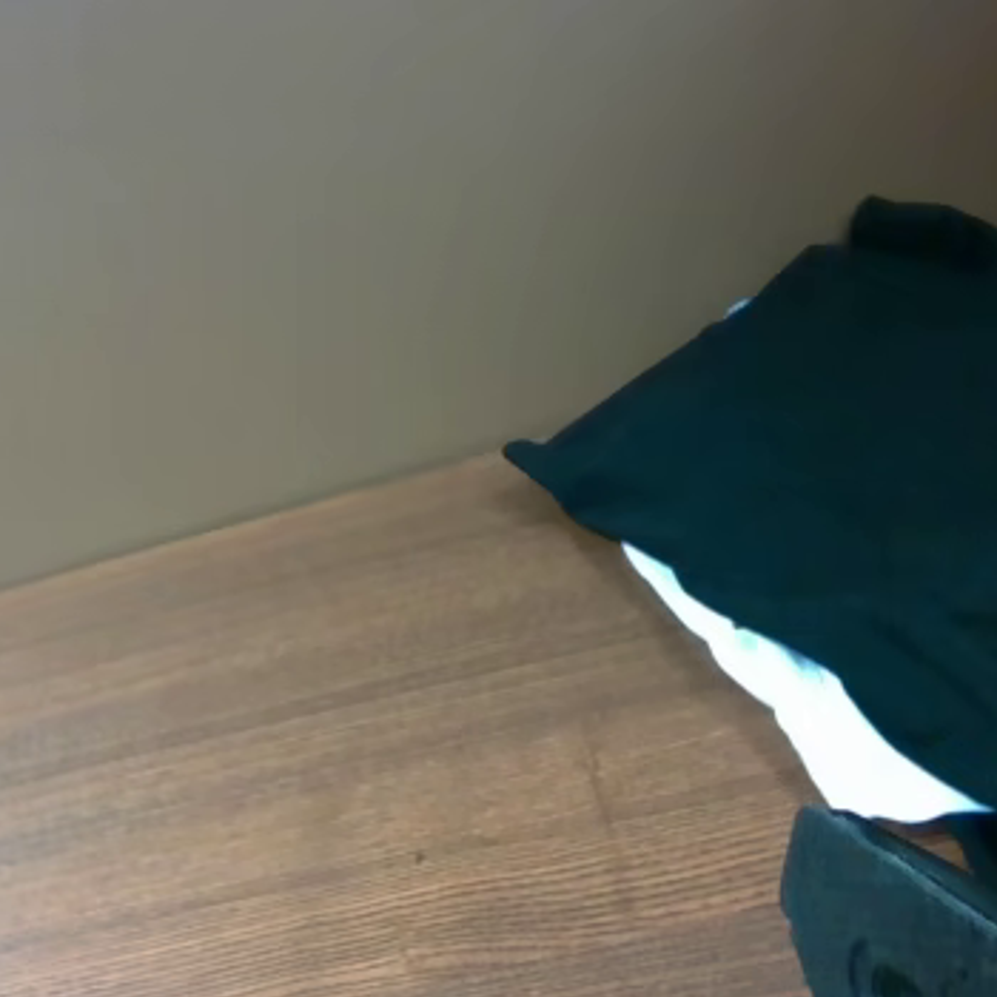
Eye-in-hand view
- whats the distance to the dark fabric located at (944, 460) from the gripper fingers
A: 152.2 centimeters
B: 19.5 centimeters
C: 38.7 centimeters
D: 76.7 centimeters
- C
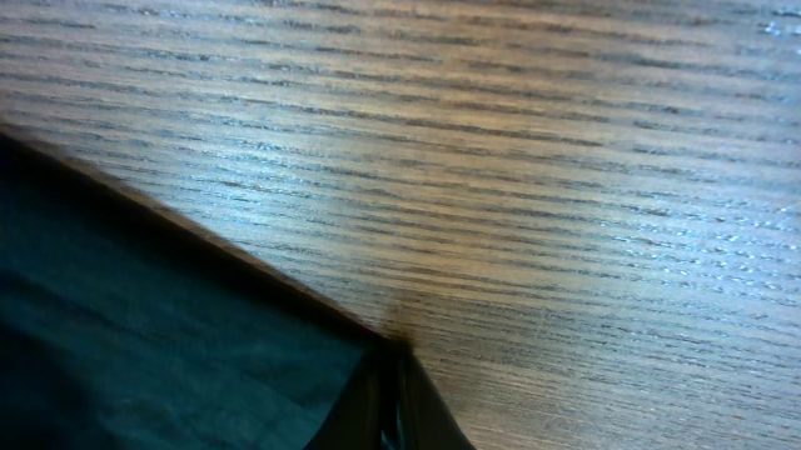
- whats the distance to the dark fabric located at (170, 354) from the gripper fingers
A: 15.8 centimeters
B: 5.5 centimeters
C: 9.3 centimeters
- B
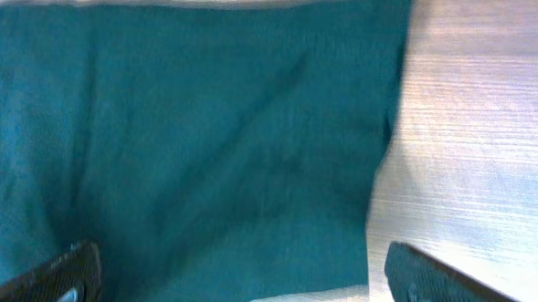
- whats the distance to the dark fabric located at (186, 124) from the gripper fingers
A: 39.6 centimeters
B: 20.1 centimeters
- B
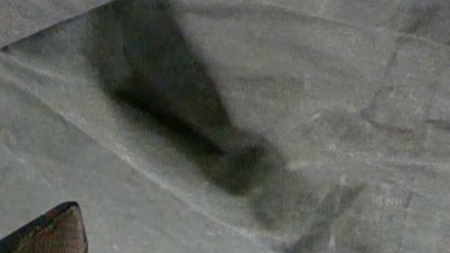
- whats the distance to the dark fabric located at (271, 111) from the gripper fingers
A: 9.0 centimeters
B: 4.8 centimeters
C: 2.5 centimeters
- A
